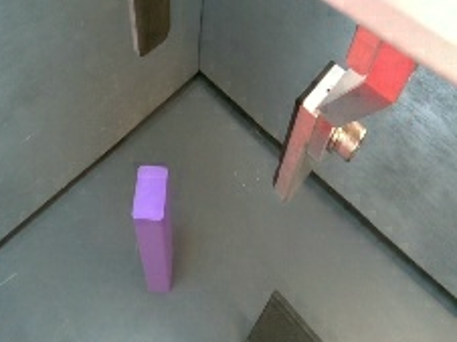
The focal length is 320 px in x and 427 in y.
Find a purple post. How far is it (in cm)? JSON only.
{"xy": [152, 221], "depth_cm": 20.7}
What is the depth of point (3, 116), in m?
0.297
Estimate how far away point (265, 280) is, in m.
0.291
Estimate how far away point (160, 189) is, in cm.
21.6
